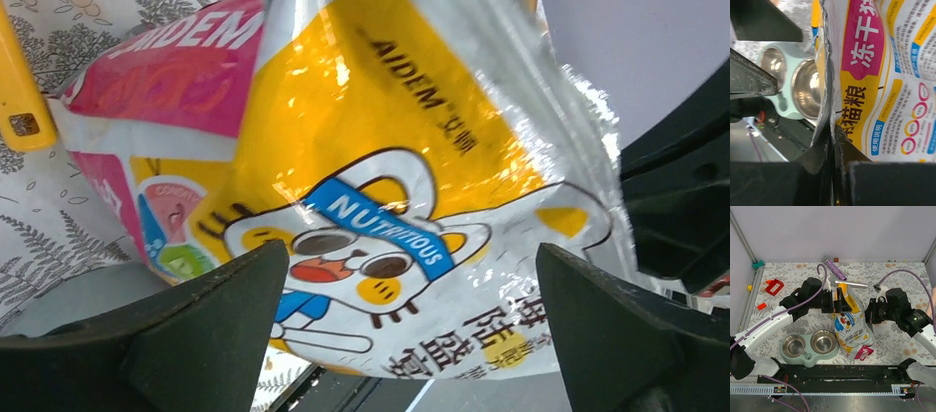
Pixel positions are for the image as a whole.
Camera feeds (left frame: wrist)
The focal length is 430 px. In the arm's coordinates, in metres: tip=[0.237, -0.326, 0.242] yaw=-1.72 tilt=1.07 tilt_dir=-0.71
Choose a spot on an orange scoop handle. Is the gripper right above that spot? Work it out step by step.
Orange scoop handle: pixel (13, 83)
Spot straight below the gripper: (399, 248)
Error right in the picture ≈ -0.097 m
Error up in the picture ≈ 0.075 m
Picture right, in the arm's axes = (cos(yaw), sin(yaw)) = (cos(-1.72), sin(-1.72)) = (-0.149, -0.989)
Picture up, in the arm's axes = (-sin(yaw), cos(yaw)) = (0.989, -0.149)
Move = error right * picture right + error up * picture up = -0.097 * (-0.149, -0.989) + 0.075 * (0.989, -0.149) = (0.089, 0.085) m
Target = tip + move = (0.237, -0.326) + (0.089, 0.085) = (0.326, -0.241) m
Distance to move = sqrt(0.089^2 + 0.085^2) = 0.123 m
Lined up (within 0.02 m)? 0.123 >= 0.02, so no
